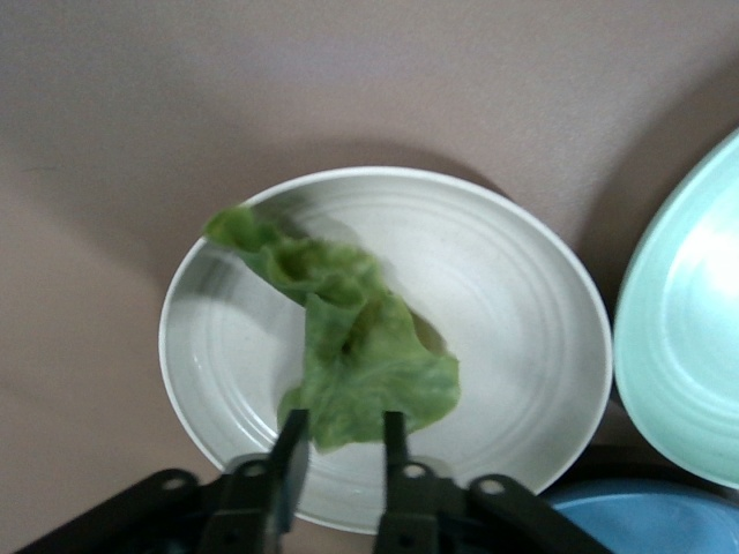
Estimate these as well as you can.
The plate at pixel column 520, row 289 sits 19 cm from the camera.
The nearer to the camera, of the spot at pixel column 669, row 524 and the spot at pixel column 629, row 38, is the spot at pixel column 629, row 38.
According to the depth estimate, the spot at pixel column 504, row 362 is 21 cm from the camera.
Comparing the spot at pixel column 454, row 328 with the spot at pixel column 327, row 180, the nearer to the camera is the spot at pixel column 327, row 180.
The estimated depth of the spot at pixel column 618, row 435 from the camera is 23 cm.
